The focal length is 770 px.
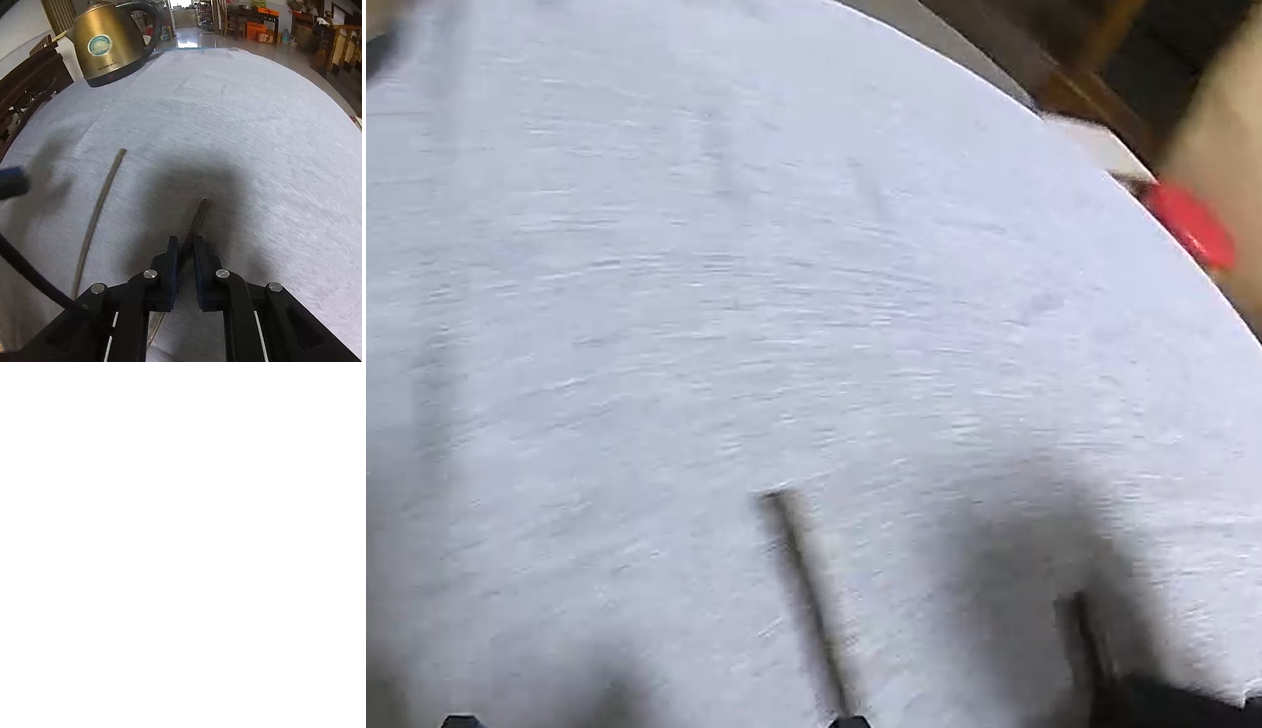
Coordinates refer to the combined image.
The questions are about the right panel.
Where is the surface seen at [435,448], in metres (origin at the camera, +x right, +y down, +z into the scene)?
(-0.099, 0.020, 0.185)

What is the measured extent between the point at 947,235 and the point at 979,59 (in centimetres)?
231.3

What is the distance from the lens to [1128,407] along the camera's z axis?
1.056 feet

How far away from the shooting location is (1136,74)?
207.2cm

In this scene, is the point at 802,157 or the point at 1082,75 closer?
the point at 802,157

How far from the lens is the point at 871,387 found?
0.26 m

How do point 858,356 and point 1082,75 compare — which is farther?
point 1082,75

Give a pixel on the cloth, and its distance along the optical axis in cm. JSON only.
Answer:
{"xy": [524, 240], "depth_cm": 24.5}

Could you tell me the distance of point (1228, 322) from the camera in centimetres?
43.6

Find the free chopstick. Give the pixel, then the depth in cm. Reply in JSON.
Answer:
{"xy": [814, 604], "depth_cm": 19.9}

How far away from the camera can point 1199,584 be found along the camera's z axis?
27.4 cm

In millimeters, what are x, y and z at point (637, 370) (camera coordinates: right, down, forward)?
(-53, 2, 227)

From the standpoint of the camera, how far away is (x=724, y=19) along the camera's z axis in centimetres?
41.7

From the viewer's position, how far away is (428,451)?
0.18 m

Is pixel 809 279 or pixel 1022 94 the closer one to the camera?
pixel 809 279

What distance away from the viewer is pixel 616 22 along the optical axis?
1.229ft

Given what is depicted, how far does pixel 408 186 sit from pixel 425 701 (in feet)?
0.60

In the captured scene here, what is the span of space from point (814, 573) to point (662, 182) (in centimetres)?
16.4

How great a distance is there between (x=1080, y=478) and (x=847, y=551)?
0.11 m
